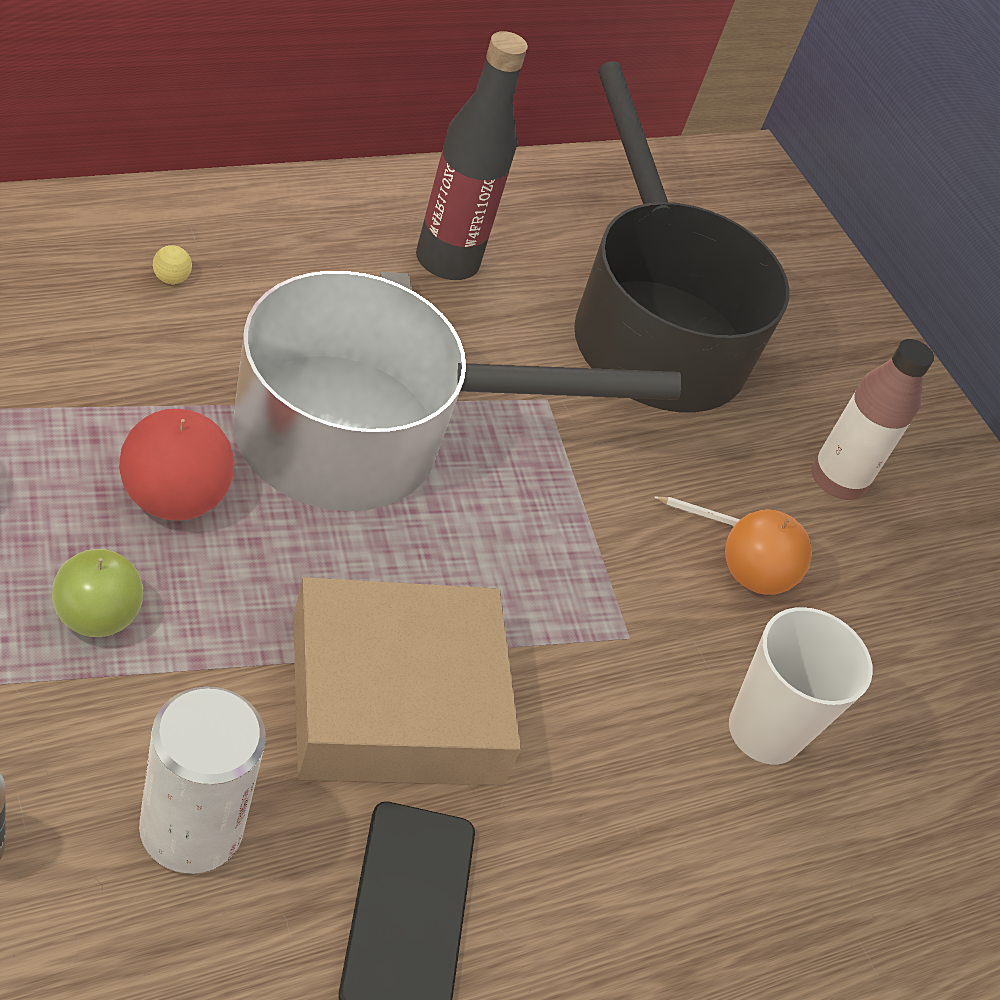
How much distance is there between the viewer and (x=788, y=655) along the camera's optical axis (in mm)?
1147

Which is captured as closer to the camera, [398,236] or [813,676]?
[813,676]

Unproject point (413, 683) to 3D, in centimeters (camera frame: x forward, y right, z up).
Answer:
(105.8, -5.9, -12.4)

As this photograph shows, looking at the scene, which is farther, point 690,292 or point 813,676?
point 690,292

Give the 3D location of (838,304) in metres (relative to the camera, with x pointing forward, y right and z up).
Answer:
(1.517, 0.328, 0.190)

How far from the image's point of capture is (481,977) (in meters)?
0.989

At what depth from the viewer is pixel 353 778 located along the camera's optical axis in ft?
3.451

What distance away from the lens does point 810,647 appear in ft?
3.733

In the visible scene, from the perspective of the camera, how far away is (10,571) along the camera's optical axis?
1.097 metres

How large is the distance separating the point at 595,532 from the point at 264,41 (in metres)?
0.632

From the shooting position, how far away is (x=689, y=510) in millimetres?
1286

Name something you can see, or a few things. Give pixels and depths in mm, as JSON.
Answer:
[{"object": "pot", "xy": [676, 284], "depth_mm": 1464}, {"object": "bottle", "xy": [473, 167], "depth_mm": 1310}]

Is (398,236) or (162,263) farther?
(398,236)

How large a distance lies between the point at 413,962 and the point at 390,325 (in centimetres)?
52.2

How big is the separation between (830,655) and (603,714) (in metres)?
0.170

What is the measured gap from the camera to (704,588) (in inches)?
48.89

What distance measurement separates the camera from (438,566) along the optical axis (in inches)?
46.89

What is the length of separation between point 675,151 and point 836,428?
1.426ft
